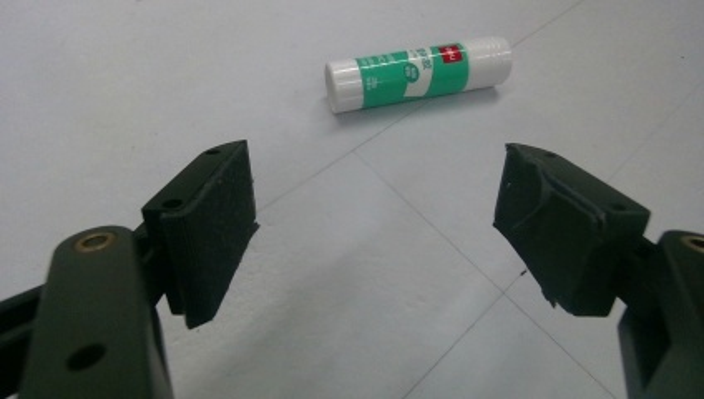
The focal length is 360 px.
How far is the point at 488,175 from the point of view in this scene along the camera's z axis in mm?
172

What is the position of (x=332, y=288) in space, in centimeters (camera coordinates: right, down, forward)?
(-0.8, 3.5, 14.2)

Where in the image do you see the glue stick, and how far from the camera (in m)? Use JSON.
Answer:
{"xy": [415, 70], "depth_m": 0.178}

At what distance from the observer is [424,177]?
0.171m

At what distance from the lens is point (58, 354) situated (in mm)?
50

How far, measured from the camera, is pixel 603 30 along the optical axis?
0.773ft

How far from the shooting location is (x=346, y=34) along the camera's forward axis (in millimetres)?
224

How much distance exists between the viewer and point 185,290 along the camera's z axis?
3.07 inches

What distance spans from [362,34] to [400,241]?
141 mm

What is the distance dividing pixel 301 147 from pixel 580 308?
134 millimetres

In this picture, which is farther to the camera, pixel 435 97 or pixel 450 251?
pixel 435 97

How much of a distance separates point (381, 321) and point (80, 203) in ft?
0.453

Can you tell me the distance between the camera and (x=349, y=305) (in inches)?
5.45

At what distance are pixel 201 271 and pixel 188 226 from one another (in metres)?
0.011

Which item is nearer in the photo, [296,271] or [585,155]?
[296,271]

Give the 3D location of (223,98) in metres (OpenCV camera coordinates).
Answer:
(-0.069, -0.054, 0.192)

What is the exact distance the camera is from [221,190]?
88 millimetres

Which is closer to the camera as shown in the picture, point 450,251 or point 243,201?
point 243,201
